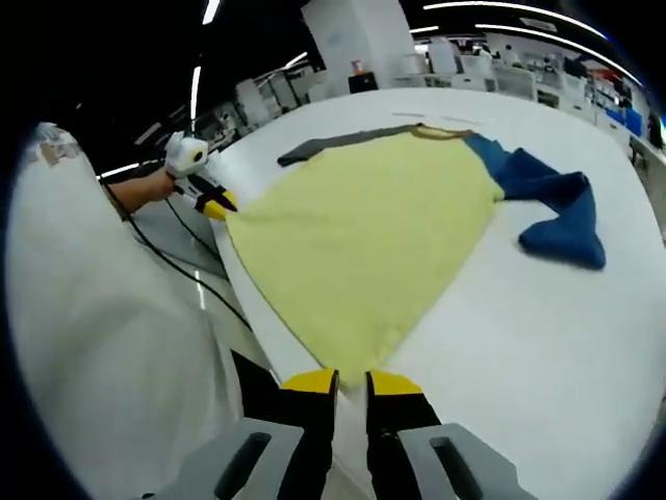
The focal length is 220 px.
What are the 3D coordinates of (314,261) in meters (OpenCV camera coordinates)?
(-0.030, -0.003, 0.230)

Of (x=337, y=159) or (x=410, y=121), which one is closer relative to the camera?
(x=337, y=159)

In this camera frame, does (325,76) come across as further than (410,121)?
Yes

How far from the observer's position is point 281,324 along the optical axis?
0.20 meters

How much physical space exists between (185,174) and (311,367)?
1.305ft

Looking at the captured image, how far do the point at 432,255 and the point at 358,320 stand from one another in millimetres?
84

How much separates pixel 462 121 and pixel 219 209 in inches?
20.89

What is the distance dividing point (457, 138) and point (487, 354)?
341mm

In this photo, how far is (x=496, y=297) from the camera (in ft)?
0.46

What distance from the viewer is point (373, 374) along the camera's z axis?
0.10m

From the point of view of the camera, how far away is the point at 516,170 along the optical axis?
0.639 feet

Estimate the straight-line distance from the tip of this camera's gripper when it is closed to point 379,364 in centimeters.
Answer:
2.6

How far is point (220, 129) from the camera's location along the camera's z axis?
393.4 cm

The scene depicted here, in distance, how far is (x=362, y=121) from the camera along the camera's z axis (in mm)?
520

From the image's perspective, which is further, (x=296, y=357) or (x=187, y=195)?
(x=187, y=195)

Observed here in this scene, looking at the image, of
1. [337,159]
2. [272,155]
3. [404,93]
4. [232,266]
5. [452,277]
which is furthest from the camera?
[404,93]

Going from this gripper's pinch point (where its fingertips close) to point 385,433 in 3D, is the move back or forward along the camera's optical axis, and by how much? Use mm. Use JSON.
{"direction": "back", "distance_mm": 72}

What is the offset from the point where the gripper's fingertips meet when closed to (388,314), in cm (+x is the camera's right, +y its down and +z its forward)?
(2.4, -1.8, 3.7)

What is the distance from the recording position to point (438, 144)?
29.6 cm

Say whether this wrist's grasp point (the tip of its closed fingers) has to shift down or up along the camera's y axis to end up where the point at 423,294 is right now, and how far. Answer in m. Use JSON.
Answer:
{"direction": "up", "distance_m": 0.033}

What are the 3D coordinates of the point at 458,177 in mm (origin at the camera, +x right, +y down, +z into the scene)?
(142, -108, 230)

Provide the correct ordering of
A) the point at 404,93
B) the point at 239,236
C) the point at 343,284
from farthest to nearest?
the point at 404,93 → the point at 239,236 → the point at 343,284

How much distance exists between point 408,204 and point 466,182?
0.08 metres

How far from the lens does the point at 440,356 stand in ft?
0.44

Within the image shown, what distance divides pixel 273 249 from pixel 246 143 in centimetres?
112.9

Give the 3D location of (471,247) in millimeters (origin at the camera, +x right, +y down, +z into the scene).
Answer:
(114, -16, 173)

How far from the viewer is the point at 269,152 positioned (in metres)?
0.63
